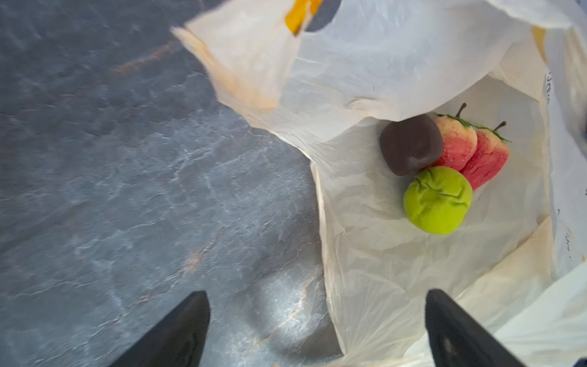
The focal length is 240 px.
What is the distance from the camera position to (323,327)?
10.29 inches

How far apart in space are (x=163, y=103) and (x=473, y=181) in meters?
0.338

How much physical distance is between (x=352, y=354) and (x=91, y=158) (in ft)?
1.015

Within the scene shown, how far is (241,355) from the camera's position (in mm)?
243

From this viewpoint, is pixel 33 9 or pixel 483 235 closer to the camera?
pixel 33 9

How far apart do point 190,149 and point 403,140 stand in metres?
0.208

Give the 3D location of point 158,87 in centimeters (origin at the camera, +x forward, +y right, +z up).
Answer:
(22.0, -12.0, 8.0)

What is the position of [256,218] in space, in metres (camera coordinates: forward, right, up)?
(0.242, -0.036, -0.032)

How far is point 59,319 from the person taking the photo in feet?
0.692

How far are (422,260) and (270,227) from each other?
19.0cm

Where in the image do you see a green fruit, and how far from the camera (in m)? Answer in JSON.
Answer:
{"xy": [438, 200], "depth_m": 0.232}

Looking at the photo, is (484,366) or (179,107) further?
(179,107)

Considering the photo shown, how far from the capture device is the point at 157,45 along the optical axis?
219 mm

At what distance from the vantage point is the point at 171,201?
225mm

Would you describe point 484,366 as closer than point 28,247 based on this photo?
Yes

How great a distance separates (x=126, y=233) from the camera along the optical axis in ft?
0.717

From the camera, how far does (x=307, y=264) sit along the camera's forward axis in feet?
0.837

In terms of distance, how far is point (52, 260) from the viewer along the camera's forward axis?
208 mm
